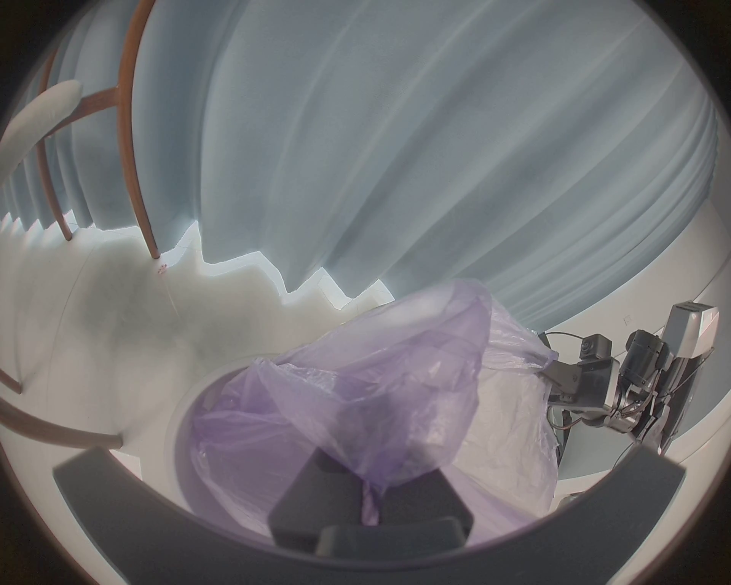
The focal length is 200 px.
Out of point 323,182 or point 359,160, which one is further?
point 323,182

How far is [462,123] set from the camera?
0.789ft

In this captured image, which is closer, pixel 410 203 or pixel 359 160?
pixel 359 160

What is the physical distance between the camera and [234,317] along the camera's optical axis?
0.402 metres

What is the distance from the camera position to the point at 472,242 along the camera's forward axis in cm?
45.6

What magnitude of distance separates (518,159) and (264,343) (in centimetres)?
70.8

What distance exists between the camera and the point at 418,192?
339mm

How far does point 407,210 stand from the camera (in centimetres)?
36.5

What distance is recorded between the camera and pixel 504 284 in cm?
71.3

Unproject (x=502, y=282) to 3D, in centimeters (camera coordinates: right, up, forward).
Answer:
(55.3, 4.7, 71.2)

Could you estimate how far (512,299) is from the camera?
83.7cm

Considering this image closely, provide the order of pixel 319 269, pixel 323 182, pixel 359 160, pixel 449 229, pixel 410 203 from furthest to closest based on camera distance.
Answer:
pixel 319 269 → pixel 449 229 → pixel 410 203 → pixel 323 182 → pixel 359 160

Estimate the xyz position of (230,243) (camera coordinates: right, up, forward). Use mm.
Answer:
(-317, 118, 394)

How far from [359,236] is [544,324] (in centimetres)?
184.5

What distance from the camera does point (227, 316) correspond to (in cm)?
39.4

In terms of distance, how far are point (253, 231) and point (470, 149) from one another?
1.569 feet

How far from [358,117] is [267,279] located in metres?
0.431

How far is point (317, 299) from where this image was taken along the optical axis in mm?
555

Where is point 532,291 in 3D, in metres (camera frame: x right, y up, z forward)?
(0.784, 0.015, 0.768)

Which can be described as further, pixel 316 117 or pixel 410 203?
pixel 410 203

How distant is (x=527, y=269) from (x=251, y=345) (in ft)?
3.069

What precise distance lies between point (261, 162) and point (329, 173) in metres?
0.132

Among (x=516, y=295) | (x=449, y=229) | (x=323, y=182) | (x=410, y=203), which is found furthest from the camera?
(x=516, y=295)
